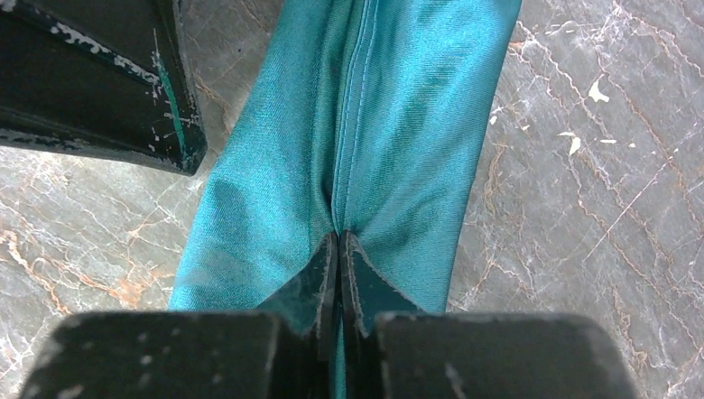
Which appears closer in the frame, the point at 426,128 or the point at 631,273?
the point at 426,128

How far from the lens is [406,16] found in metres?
0.149

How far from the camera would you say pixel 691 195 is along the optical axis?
0.193 metres

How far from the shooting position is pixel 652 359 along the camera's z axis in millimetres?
202

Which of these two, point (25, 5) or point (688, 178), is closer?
point (25, 5)

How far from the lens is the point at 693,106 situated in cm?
18.7

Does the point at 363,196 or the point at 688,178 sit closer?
the point at 363,196

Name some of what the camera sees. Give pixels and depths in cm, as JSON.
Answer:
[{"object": "napkin", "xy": [396, 115], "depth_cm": 14.9}]

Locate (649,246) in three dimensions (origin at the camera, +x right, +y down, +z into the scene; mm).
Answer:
(145, 23, 192)

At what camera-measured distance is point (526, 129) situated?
6.76 inches

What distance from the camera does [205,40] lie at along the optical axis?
5.61 inches

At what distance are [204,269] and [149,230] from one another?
26mm

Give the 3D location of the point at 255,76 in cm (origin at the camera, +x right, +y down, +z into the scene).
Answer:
(-3.7, -4.7, 14.8)

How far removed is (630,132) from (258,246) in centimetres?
17.5

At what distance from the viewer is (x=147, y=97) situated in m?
0.101

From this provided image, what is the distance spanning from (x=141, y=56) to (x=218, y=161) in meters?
0.055

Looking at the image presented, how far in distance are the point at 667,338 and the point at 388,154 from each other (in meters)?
0.180

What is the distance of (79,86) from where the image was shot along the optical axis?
0.086 meters
